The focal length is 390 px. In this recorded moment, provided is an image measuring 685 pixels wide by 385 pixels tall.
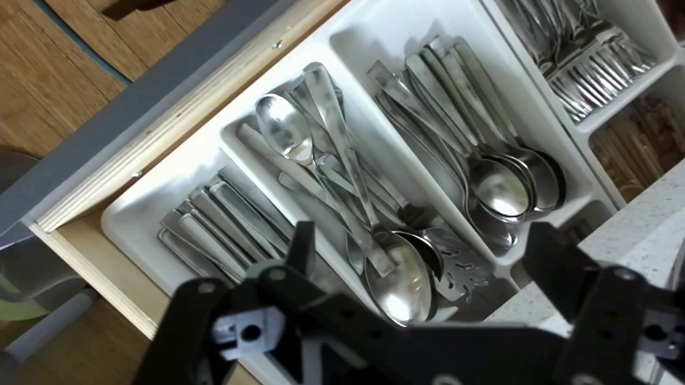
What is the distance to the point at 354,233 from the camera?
374 millimetres

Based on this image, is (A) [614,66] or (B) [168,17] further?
(B) [168,17]

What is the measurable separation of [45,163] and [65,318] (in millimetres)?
1108

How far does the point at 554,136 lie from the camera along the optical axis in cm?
36.4

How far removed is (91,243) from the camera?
1.026 feet

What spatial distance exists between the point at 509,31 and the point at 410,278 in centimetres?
23.8

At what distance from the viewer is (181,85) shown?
27.5 centimetres

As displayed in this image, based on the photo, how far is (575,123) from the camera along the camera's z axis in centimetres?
37.7

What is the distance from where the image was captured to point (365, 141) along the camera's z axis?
37.7cm

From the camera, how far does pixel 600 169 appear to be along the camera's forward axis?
373mm

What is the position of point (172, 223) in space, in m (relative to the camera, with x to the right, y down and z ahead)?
(-0.161, 0.029, 0.369)

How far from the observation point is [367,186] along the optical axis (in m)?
0.377

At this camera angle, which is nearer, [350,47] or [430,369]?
[430,369]

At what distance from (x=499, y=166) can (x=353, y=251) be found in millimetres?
162

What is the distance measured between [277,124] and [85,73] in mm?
967

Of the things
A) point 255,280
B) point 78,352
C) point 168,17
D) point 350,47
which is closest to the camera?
point 255,280

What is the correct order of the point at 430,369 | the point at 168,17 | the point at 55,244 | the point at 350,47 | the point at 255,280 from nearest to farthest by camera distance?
1. the point at 430,369
2. the point at 255,280
3. the point at 55,244
4. the point at 350,47
5. the point at 168,17

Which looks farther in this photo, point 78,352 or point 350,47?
point 78,352

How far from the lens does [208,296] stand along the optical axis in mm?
103

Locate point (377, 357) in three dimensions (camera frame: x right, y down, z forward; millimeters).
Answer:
(6, 32, 77)

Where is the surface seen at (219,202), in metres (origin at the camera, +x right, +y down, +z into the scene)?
(-0.117, 0.009, 0.366)

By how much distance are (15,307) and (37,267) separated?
0.457 ft

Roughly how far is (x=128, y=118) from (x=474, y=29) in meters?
0.291
